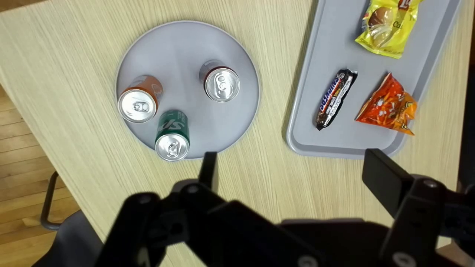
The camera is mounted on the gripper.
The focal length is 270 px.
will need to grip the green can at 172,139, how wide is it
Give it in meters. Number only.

0.052

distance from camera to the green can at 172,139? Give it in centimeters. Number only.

43.2

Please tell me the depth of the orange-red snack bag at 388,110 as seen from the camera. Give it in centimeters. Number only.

56.5

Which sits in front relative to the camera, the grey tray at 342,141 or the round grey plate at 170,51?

round grey plate

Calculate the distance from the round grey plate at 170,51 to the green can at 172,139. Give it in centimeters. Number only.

16.4

